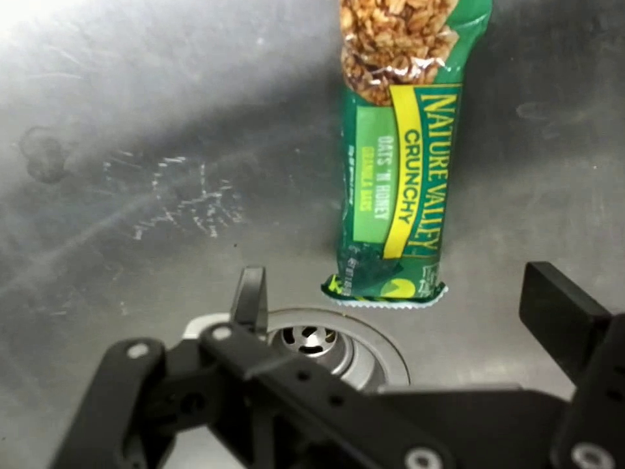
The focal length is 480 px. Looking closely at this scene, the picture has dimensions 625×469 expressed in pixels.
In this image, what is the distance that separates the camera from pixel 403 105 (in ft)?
0.532

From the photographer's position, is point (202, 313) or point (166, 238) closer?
point (166, 238)

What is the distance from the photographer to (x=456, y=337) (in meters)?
0.241

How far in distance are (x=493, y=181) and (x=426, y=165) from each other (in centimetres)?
4.5

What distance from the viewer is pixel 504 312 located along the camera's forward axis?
23.2cm

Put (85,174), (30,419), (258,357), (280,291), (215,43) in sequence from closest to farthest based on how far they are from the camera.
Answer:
(258,357)
(215,43)
(85,174)
(280,291)
(30,419)

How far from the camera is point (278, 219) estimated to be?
0.692 feet

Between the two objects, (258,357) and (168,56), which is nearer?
(258,357)

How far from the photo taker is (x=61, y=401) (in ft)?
0.857

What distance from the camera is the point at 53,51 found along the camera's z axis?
0.577ft

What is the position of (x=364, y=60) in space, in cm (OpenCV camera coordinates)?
(1.7, -5.8, 15.9)

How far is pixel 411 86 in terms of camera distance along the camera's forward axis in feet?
0.523

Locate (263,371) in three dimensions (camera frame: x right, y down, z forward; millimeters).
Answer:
(-10, 27, 93)

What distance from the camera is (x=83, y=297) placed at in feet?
0.755

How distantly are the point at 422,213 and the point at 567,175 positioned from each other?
2.69 inches

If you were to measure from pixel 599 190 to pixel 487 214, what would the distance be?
45mm
